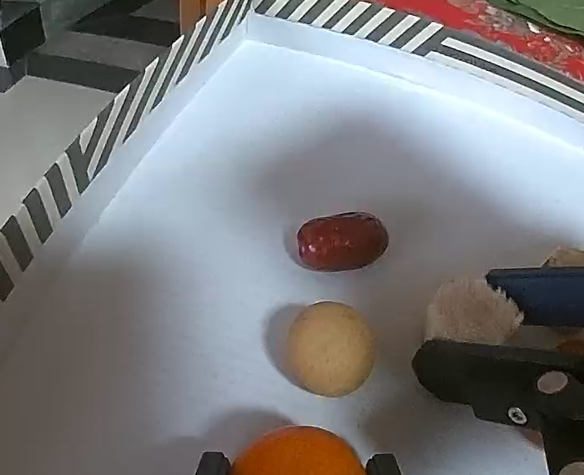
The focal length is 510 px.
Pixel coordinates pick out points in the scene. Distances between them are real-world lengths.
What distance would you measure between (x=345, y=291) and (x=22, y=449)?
109mm

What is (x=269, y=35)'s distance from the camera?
257 millimetres

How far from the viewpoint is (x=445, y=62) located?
0.240 m

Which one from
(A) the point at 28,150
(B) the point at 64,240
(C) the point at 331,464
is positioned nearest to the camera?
(C) the point at 331,464

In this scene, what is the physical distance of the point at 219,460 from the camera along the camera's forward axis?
0.106 meters

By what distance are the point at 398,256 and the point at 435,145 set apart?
71 millimetres

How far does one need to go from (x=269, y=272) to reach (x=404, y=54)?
0.145 metres

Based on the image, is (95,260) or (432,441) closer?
(432,441)

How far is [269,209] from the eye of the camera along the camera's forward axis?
0.182 metres

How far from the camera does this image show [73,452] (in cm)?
11.9

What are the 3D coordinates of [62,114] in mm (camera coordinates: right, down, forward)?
(-694, -405, 1447)

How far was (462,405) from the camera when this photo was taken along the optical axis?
14.1 cm

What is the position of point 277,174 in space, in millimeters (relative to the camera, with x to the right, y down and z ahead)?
(-5, -24, 194)

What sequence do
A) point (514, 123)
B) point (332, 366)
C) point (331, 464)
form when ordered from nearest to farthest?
point (331, 464) → point (332, 366) → point (514, 123)

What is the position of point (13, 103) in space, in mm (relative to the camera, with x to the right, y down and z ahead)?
(-902, -487, 1491)

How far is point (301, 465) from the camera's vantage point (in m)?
0.099

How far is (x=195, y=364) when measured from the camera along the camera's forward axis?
0.461 feet

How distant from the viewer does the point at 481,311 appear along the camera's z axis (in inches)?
5.61

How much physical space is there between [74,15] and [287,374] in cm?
220.2

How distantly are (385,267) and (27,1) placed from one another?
80.90 inches

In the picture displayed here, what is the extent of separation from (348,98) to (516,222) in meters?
0.094

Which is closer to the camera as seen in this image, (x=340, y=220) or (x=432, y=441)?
(x=432, y=441)

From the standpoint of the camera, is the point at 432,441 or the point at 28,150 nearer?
the point at 432,441
